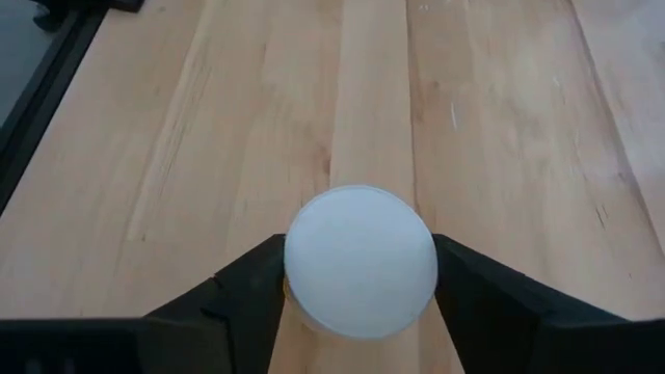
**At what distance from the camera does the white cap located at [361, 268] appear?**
It's 4 inches away.

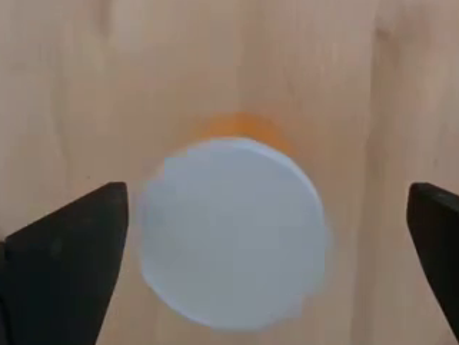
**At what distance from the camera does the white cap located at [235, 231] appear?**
It's 4 inches away.

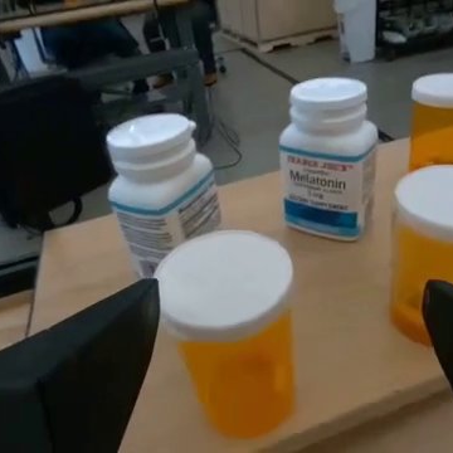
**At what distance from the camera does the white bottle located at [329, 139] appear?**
It's 8 inches away.

